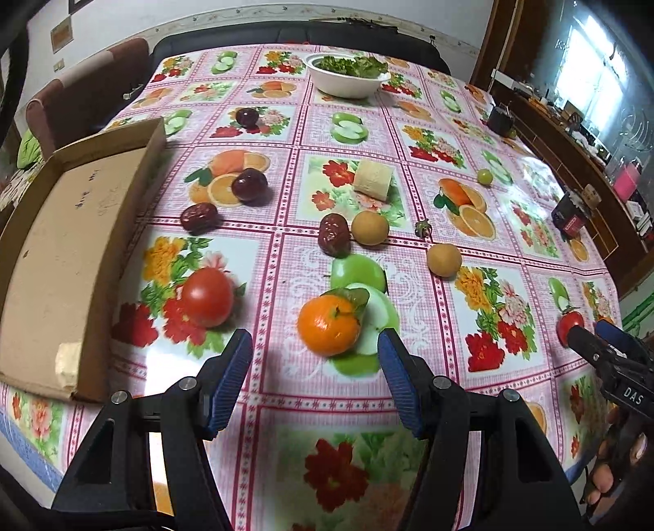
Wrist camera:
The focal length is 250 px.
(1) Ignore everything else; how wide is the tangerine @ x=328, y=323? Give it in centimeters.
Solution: roughly 3.1 centimeters
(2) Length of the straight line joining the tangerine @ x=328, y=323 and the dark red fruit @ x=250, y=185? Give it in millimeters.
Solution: My estimate is 127 millimeters.
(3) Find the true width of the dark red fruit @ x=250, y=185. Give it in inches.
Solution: I'd put it at 1.1 inches.
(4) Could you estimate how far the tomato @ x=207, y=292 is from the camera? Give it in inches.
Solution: Roughly 5.1 inches from the viewpoint.
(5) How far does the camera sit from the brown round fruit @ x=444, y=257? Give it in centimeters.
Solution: About 16.6 centimeters from the camera.
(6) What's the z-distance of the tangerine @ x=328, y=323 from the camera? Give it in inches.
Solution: Roughly 4.9 inches from the viewpoint.
